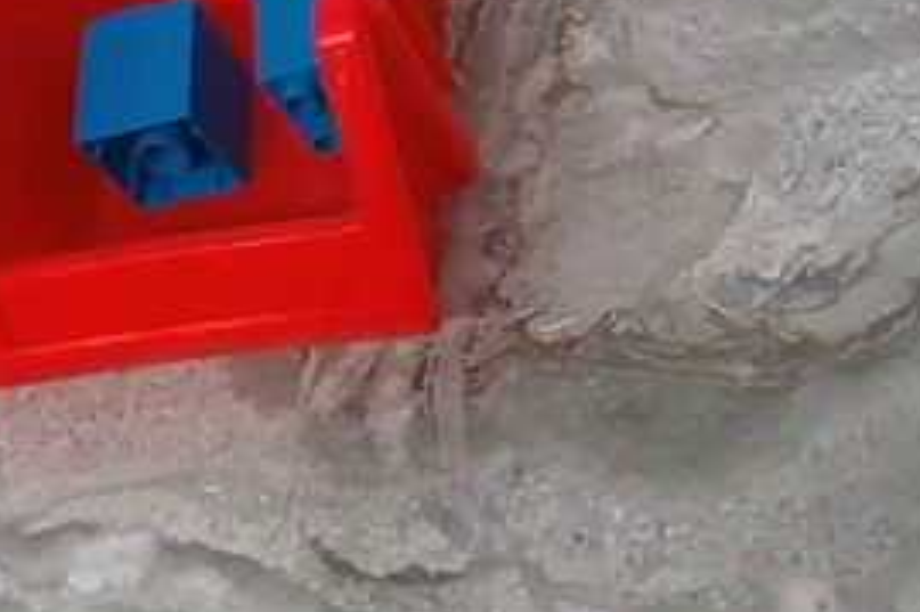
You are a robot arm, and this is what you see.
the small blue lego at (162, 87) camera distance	32.9 cm
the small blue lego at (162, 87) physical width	4.2 cm
